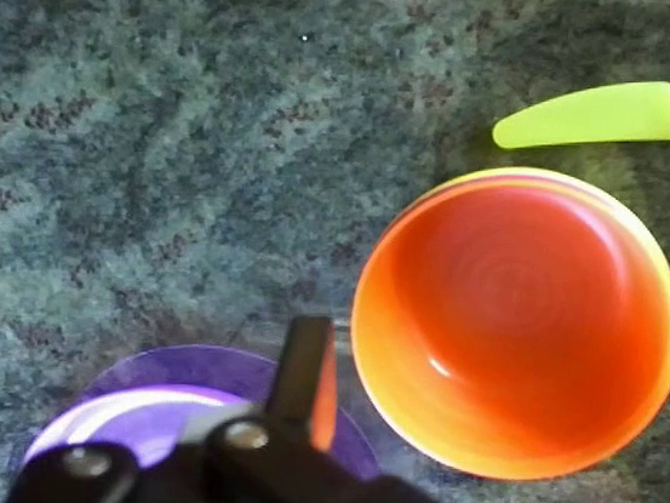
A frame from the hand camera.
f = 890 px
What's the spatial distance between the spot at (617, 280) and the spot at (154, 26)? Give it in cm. 21.6 centimeters
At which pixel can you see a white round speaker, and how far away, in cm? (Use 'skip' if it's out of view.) skip
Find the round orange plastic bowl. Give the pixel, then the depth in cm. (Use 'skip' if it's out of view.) (517, 319), 37.4 centimeters
